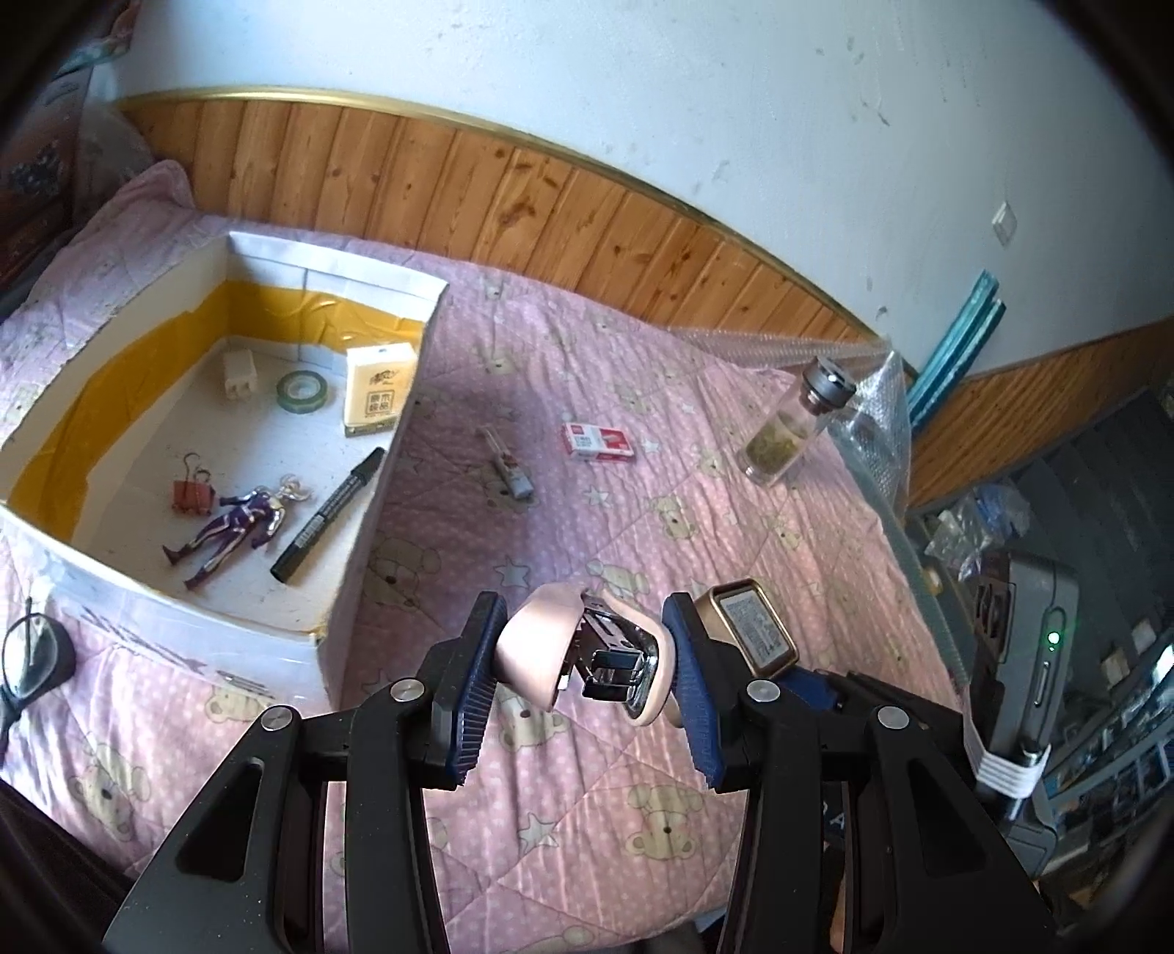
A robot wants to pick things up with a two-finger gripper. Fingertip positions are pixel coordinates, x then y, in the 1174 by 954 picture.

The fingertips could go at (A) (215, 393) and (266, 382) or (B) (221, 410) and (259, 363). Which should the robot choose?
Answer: A

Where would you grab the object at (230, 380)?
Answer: [[216, 388], [265, 381]]

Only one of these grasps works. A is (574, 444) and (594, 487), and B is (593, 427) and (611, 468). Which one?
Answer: B

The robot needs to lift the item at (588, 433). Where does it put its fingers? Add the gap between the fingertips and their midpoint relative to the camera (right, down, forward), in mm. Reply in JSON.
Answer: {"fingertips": [[577, 418], [606, 476]], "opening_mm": 81, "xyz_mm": [11, -42, 462]}

